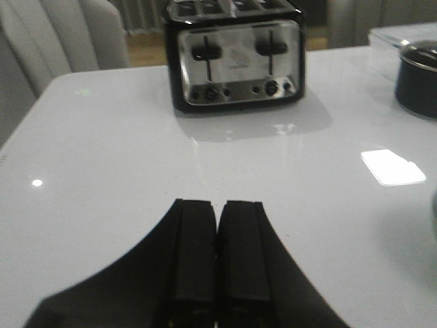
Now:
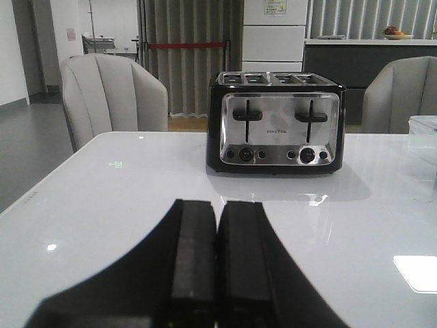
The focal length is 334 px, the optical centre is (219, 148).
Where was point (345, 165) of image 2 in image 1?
[308, 89]
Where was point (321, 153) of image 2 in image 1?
[285, 85]
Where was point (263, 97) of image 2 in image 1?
[221, 31]
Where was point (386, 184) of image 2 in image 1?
[346, 108]
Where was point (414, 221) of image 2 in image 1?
[370, 145]
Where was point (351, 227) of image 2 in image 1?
[313, 158]
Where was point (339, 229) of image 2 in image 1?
[302, 162]
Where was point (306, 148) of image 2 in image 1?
[270, 81]
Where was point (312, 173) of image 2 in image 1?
[277, 104]
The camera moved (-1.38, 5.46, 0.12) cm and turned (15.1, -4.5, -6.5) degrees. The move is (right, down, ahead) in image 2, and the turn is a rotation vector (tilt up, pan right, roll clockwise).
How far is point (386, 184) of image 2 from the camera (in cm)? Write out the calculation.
Match in image 1: (346, 108)
Lens distortion: small
Corrected for the turn = (346, 108) rotated by (-15.1, 4.5, 6.5) degrees = (377, 213)
Shift in y = 213 - 184 = 29 px
Pixels from centre = 213 - 148 = 65 px
Depth = (focal length * move down - pixels from centre * move ahead) / shift = (334 * 5.46 - 65 * 0.12) / 29 = (1823.64 - 7.8) / 29 = 1815.84 / 29 = 62.6 cm
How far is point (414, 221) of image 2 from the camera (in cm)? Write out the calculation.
Match in image 1: (370, 145)
Lens distortion: small
Corrected for the turn = (370, 145) rotated by (-15.1, 4.5, 6.5) degrees = (404, 257)
Shift in y = 257 - 221 = 36 px
Pixels from centre = 257 - 148 = 109 px
Depth = (focal length * move down - pixels from centre * move ahead) / shift = (334 * 5.46 - 109 * 0.12) / 36 = (1823.64 - 13.08) / 36 = 1810.56 / 36 = 50.3 cm
